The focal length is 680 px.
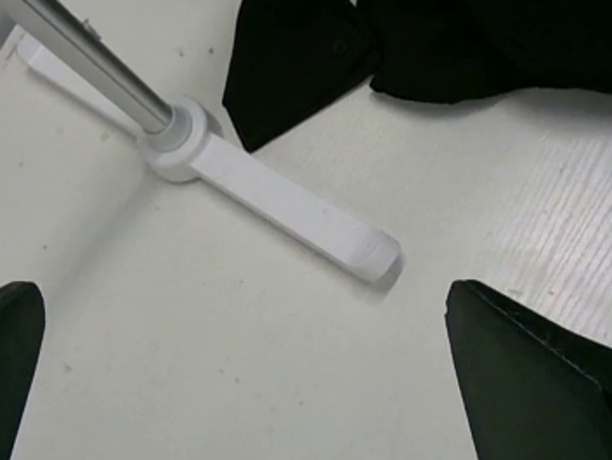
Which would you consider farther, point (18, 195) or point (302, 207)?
point (18, 195)

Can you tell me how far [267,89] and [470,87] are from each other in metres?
0.14

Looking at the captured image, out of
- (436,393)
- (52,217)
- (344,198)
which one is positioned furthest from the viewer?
(52,217)

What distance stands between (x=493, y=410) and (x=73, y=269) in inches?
16.85

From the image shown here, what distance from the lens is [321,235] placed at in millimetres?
421

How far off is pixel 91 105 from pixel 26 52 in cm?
9.9

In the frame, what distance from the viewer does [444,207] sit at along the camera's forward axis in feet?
1.39

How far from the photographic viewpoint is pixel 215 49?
511 millimetres

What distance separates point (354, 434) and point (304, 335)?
67mm

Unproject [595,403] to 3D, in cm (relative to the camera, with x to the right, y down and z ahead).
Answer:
(3.6, 2.1, 8.6)

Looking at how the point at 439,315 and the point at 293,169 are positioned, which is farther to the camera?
the point at 293,169

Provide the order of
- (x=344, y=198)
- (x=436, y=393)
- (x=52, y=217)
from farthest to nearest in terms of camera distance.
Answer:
(x=52, y=217)
(x=344, y=198)
(x=436, y=393)

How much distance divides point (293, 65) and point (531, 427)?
39.7 cm

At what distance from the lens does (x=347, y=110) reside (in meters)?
0.46

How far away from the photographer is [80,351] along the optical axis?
47.7 centimetres

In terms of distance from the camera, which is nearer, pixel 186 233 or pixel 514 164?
pixel 514 164

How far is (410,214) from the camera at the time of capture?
1.410 ft

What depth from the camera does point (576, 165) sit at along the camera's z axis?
406mm

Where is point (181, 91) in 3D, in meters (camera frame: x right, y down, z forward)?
(-0.095, -0.106, 0.511)

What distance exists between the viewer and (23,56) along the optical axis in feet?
1.88

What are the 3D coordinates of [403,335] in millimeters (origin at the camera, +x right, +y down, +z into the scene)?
(58, 63, 411)

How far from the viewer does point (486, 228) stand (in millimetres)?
413

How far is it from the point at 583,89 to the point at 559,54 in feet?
0.14
